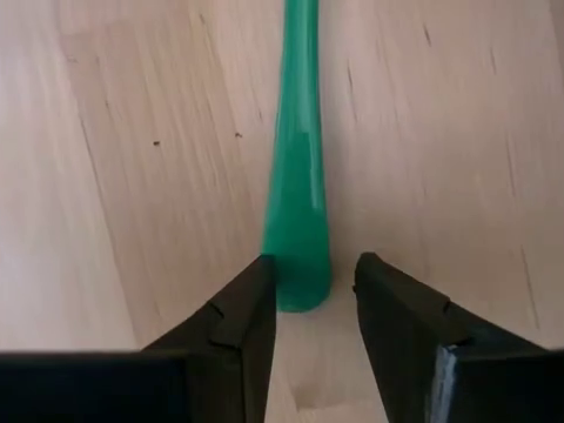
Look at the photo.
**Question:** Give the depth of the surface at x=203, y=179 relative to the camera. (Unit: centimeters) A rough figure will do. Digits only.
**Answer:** 12

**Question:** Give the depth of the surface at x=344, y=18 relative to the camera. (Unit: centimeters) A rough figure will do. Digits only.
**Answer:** 11

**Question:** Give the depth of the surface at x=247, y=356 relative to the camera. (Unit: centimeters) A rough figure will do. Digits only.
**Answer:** 7

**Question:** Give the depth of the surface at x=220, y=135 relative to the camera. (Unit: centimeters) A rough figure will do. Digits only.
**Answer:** 12

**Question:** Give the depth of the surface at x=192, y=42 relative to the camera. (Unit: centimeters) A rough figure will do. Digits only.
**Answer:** 12

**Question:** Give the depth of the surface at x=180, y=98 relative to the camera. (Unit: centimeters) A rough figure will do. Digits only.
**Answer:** 12

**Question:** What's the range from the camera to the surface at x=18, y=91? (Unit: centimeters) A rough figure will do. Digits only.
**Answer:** 12

